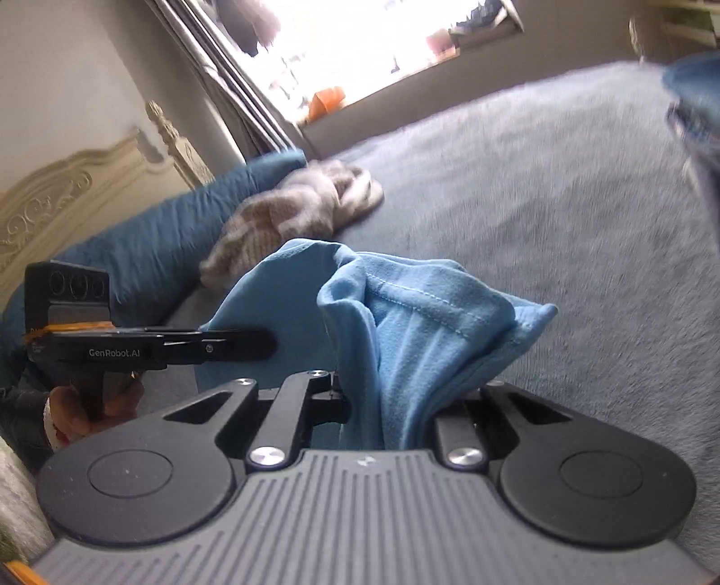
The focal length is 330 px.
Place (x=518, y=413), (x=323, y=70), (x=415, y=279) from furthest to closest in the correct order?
(x=323, y=70), (x=415, y=279), (x=518, y=413)

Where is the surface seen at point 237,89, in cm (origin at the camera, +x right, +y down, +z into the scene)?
(-68.8, -104.8, 152.1)

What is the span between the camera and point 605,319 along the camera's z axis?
21.2 cm

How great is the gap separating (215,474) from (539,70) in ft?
5.475

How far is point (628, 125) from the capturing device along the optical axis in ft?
1.192

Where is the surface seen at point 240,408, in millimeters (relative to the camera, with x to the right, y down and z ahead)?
(-30, 31, 73)

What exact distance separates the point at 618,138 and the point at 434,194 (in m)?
0.327

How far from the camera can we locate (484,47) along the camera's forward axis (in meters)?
1.182

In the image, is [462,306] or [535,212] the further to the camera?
[535,212]

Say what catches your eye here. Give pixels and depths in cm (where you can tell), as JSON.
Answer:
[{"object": "beige knitted garment", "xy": [293, 216], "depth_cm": 64.1}, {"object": "teal pillow", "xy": [158, 239], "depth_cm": 88.6}, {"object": "carved headboard", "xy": [68, 194]}]

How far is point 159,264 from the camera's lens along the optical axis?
32.94 inches

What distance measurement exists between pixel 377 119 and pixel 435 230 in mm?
1424

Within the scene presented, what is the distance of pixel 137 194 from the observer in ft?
4.145

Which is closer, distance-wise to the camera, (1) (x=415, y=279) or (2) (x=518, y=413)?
(2) (x=518, y=413)

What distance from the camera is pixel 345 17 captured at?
5.482 ft

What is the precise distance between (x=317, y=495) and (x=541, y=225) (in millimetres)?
368

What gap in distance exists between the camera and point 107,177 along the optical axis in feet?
3.762

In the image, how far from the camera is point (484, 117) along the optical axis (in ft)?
2.349
